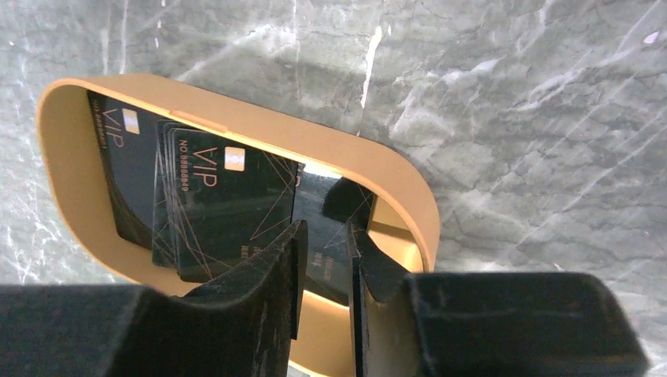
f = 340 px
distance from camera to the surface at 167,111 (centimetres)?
12.6 centimetres.

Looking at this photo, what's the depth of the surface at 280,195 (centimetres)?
15.5 centimetres.

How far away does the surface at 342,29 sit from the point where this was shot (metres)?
0.133 metres.

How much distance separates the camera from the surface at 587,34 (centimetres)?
10.6 centimetres.

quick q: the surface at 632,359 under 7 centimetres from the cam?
Yep.

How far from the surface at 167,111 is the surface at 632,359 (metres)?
0.138 metres.

